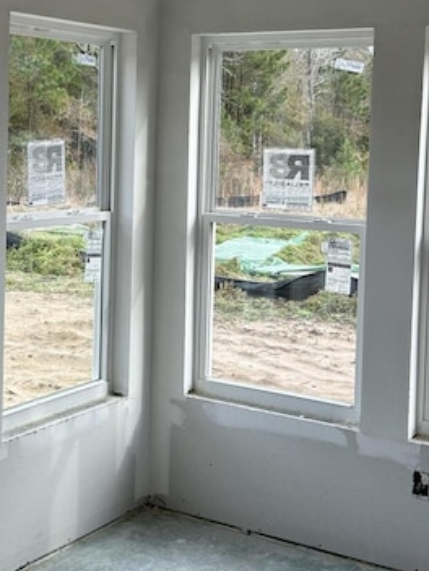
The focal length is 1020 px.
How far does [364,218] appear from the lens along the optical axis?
4.25 metres

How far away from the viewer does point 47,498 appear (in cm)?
425

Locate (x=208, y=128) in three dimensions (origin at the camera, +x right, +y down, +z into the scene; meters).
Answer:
(-0.03, -0.72, 4.64)

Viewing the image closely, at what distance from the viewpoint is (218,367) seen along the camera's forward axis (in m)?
4.75

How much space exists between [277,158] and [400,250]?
700mm

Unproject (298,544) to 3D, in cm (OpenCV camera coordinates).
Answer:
(35, 109, 451)

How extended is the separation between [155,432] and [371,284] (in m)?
1.29

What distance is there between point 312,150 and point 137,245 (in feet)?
2.95

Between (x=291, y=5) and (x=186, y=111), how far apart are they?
26.4 inches

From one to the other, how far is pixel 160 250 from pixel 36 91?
3.34 feet

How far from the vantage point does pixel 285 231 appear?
177 inches

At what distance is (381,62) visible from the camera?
13.4 feet

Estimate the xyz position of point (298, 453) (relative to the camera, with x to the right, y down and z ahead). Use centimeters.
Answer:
(35, 71, 447)

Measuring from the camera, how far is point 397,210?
412 centimetres

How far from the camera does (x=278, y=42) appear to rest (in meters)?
4.39

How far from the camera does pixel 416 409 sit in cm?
429

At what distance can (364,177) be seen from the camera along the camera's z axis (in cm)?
426

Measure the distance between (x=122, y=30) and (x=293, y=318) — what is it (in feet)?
4.78
